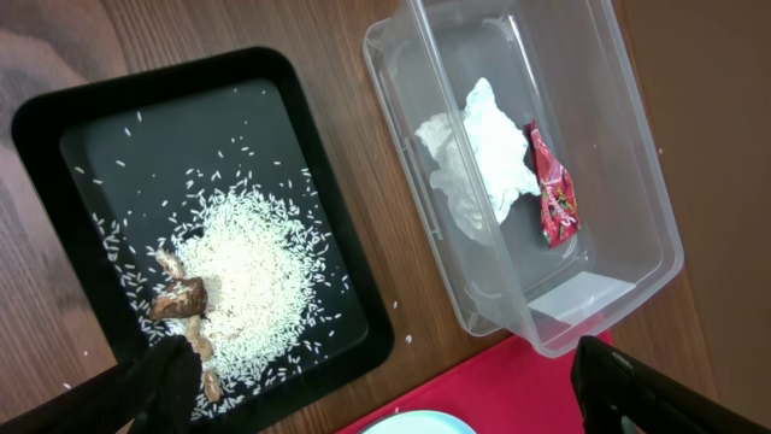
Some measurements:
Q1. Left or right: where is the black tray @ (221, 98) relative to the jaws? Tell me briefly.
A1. The answer is left.

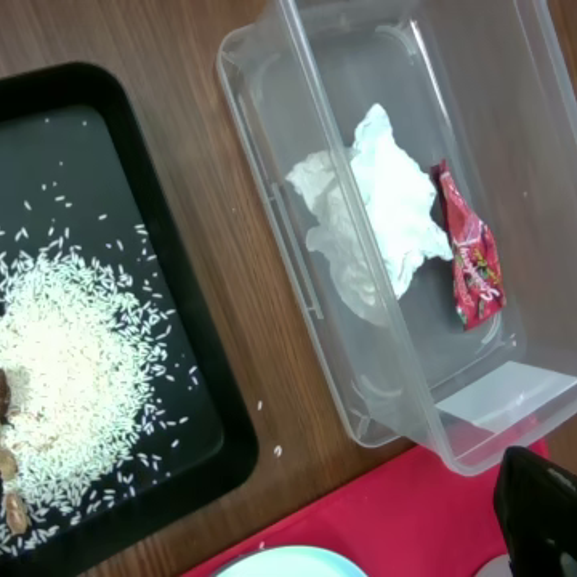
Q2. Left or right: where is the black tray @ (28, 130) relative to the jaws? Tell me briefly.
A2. The answer is left.

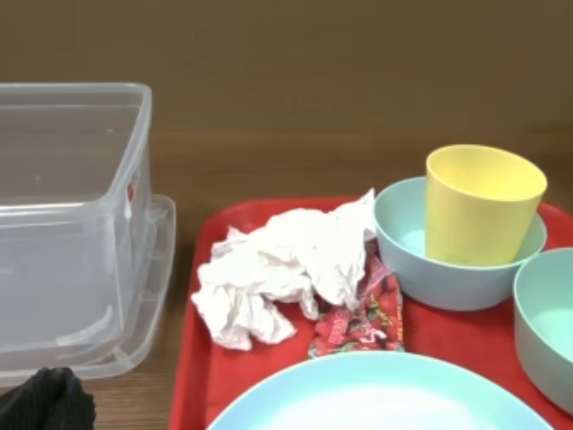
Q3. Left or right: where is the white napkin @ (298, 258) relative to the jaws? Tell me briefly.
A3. The answer is left.

